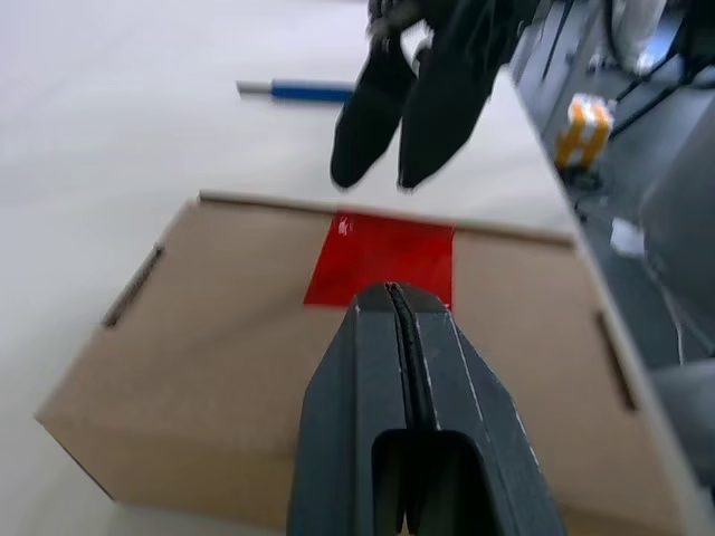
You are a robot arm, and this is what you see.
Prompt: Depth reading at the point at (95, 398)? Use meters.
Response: About 0.103 m from the camera.

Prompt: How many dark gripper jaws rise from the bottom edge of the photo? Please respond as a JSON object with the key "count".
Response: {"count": 2}

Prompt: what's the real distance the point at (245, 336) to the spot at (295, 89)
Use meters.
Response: 0.314 m or so.

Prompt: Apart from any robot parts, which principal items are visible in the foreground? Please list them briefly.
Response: Cardboard box, red rectangular patch, slender blue object with a grey end

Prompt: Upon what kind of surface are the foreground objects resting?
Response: The objects are resting on a smooth white tabletop.

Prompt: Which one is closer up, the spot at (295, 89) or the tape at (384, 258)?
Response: That would be the tape.

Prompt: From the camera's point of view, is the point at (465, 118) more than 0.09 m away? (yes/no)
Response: yes

